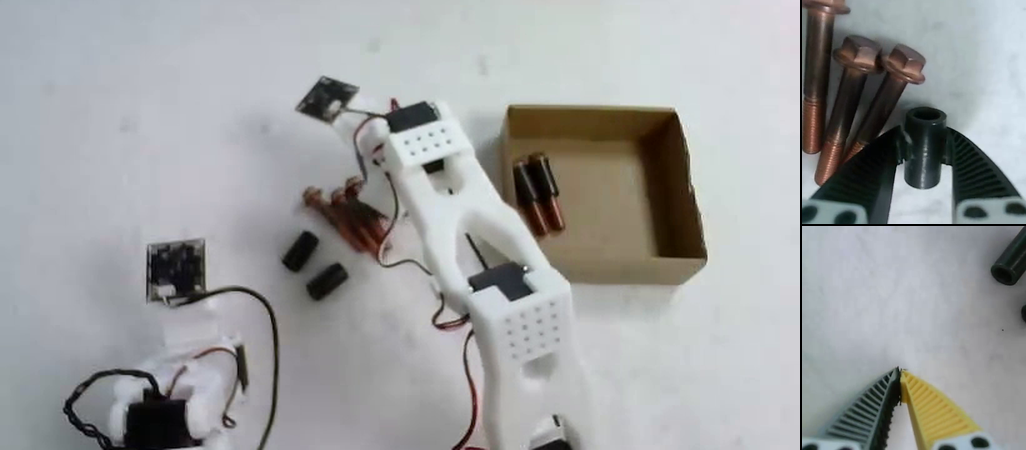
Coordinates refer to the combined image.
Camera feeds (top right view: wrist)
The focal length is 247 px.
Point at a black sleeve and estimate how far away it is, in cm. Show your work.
Position in the image: (925, 153)
Opposite edges: (924, 107), (924, 189)
Span in the image = 189 - 107 = 82 px
Real span ≈ 4.0 cm
Depth = focal length × real span / span in the image = 247 × 4.0 / 82 = 12.0 cm
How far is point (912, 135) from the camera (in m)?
0.112
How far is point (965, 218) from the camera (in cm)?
7.2
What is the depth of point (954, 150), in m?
0.111
